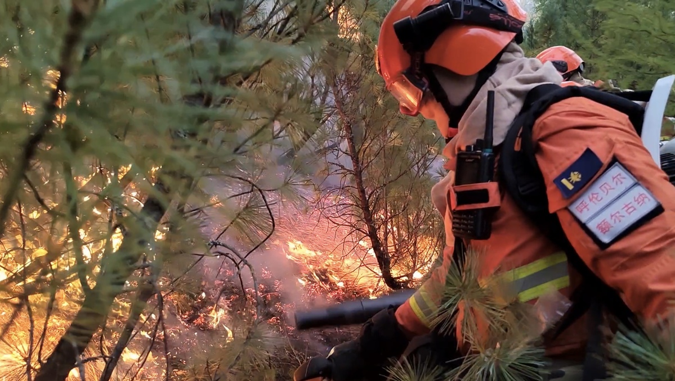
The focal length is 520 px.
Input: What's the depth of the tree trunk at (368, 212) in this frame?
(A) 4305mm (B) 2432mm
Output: B
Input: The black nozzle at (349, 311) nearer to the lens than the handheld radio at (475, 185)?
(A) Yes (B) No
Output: B
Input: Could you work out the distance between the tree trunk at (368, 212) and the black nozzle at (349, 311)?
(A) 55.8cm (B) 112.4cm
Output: B
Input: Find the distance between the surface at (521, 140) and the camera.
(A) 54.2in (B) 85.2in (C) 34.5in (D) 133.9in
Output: C
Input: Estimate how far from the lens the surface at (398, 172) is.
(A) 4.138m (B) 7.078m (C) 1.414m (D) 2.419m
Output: D
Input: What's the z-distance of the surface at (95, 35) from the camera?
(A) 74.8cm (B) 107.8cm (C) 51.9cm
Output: C
